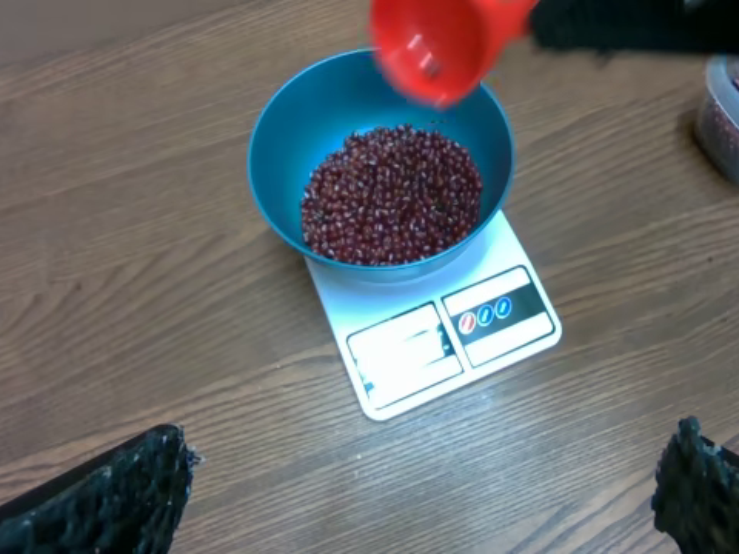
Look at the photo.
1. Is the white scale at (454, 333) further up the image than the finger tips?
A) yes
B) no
A
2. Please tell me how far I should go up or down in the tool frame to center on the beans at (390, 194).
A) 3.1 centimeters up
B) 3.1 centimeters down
B
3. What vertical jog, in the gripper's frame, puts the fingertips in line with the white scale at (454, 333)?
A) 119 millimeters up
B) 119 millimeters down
B
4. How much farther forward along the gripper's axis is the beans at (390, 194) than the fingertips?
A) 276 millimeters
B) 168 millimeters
A
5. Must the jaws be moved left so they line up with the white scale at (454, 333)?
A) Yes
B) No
B
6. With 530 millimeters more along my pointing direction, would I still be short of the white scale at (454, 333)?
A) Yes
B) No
B
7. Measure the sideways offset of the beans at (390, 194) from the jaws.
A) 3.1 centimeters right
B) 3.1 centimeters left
B
